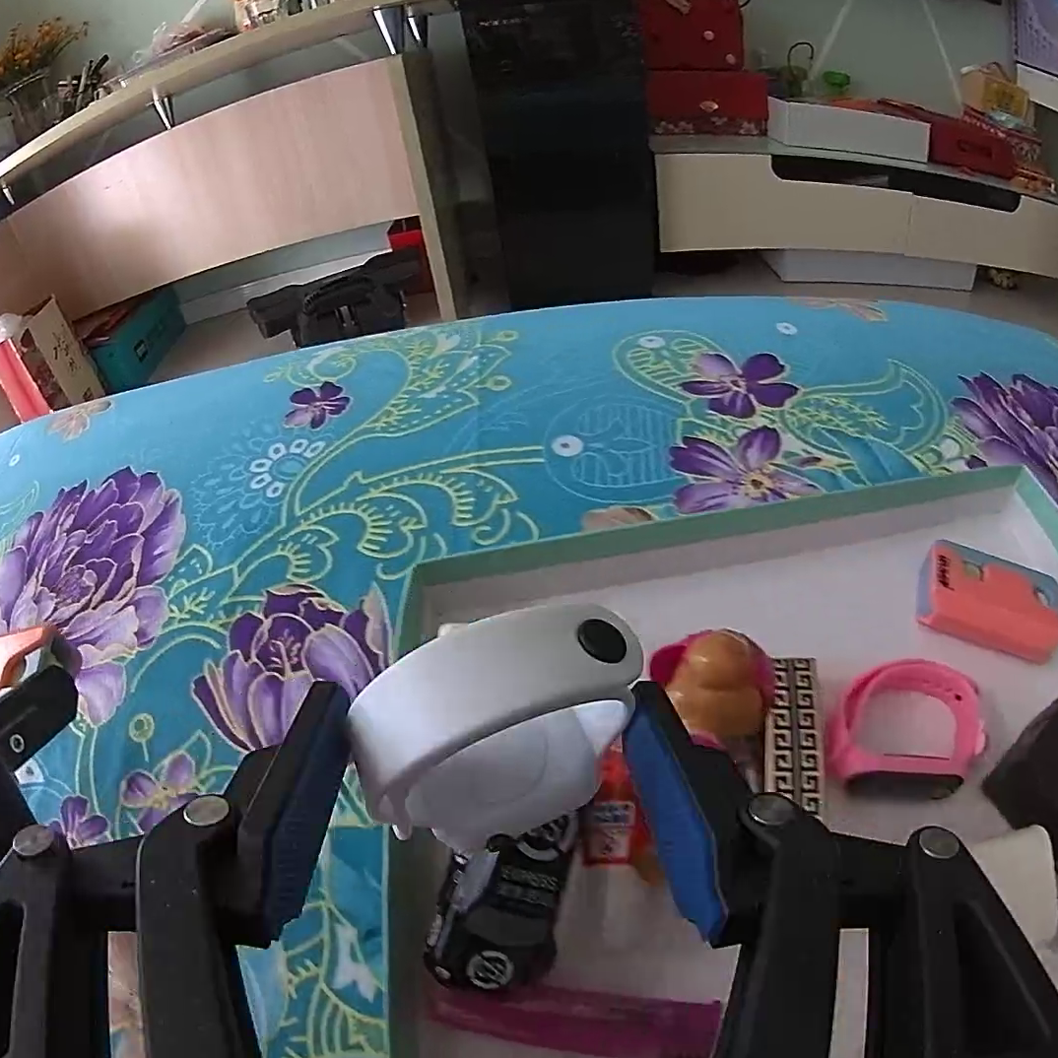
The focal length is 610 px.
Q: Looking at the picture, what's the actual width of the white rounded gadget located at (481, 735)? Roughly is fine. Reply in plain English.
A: Width-wise, the white rounded gadget located at (481, 735) comes in at 0.05 m.
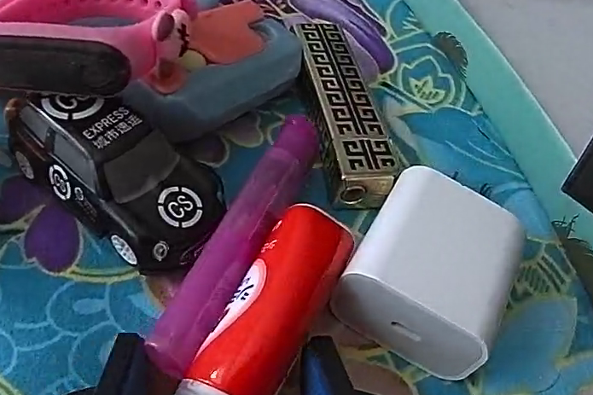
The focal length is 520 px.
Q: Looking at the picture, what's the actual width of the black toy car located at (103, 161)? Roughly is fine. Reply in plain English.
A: Width-wise, the black toy car located at (103, 161) comes in at 0.03 m.
